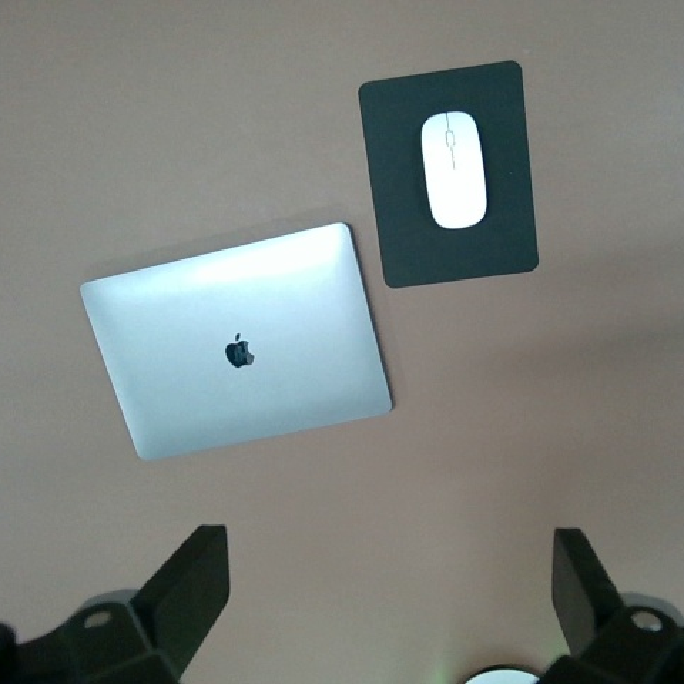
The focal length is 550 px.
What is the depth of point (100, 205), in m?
0.58
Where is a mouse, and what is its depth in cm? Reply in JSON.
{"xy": [451, 138], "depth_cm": 54.1}
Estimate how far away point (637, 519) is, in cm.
64.4
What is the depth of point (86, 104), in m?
0.56
